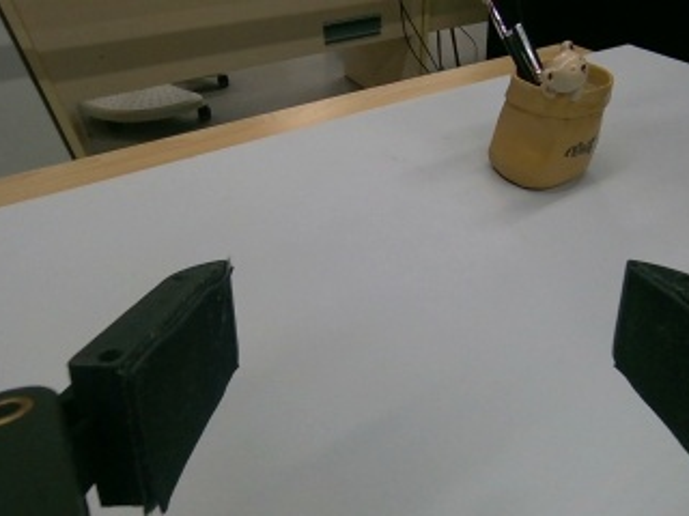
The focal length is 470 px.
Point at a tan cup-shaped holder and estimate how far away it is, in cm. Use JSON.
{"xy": [545, 130], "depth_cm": 33.7}
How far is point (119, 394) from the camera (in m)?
0.06
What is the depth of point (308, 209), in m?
0.35
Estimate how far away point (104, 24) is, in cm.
119.1
